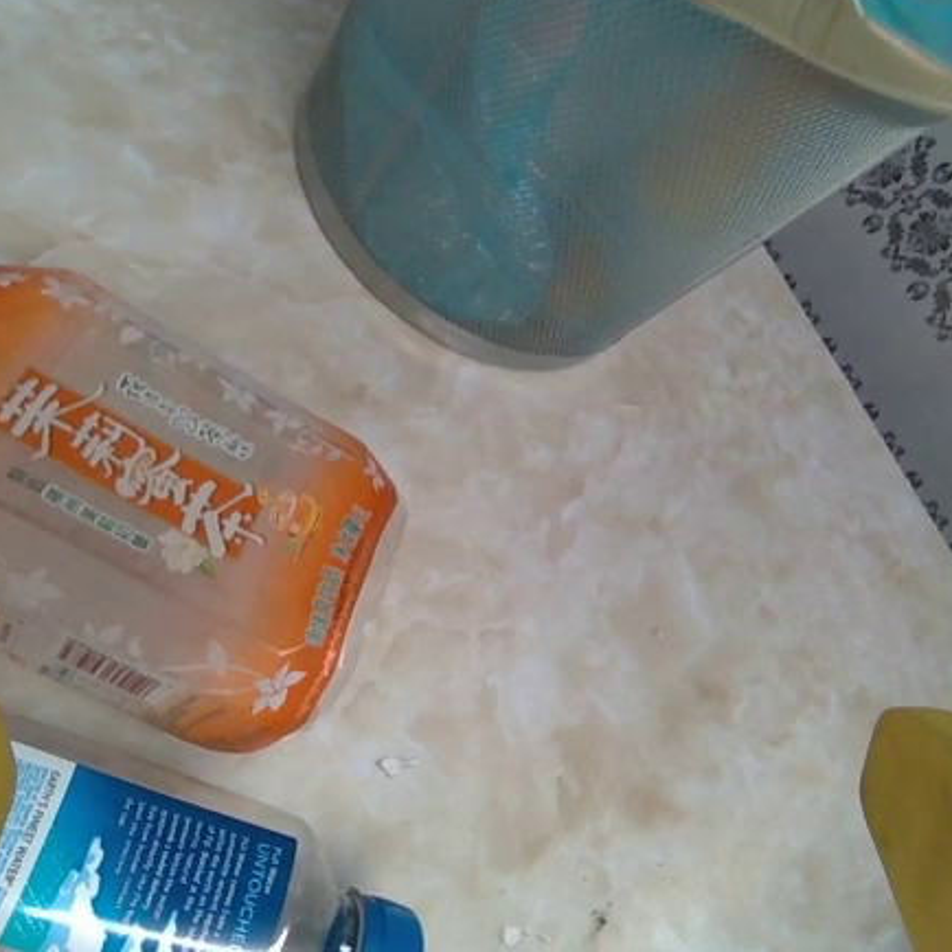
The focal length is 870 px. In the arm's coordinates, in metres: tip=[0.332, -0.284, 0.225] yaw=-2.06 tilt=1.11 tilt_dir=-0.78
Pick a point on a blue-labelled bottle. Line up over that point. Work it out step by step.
Blue-labelled bottle: at (150, 876)
Spot straight below the gripper: (109, 873)
Gap right in the image ≈ 0.010 m
Gap up in the image ≈ 0.001 m
Image right, in the arm's axes = (cos(yaw), sin(yaw)) = (cos(-2.06), sin(-2.06)) = (-0.470, -0.883)
Image up, in the arm's axes = (-sin(yaw), cos(yaw)) = (0.883, -0.470)
Move = gap right × image right + gap up × image up = 0.010 × (-0.470, -0.883) + 0.001 × (0.883, -0.470) = (-0.004, -0.009) m
Target = tip + move = (0.332, -0.284) + (-0.004, -0.009) = (0.328, -0.293) m
Distance to move = √((-0.004)² + (-0.009)²) = 0.010 m
Lined up already (within 0.02 m)? 0.010 < 0.02, so yes
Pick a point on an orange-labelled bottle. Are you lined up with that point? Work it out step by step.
Orange-labelled bottle: at (106, 501)
Spot straight below the gripper: (109, 873)
Gap right in the image ≈ -0.023 m
Gap up in the image ≈ 0.084 m
Image right, in the arm's axes = (cos(yaw), sin(yaw)) = (cos(-2.06), sin(-2.06)) = (-0.470, -0.883)
Image up, in the arm's axes = (-sin(yaw), cos(yaw)) = (0.883, -0.470)
Move = gap right × image right + gap up × image up = -0.023 × (-0.470, -0.883) + 0.084 × (0.883, -0.470) = (0.085, -0.019) m
Target = tip + move = (0.332, -0.284) + (0.085, -0.019) = (0.417, -0.303) m
Distance to move = √(0.085² + (-0.019)²) = 0.087 m
Lined up (within 0.02 m)? 0.087 ≥ 0.02, so no
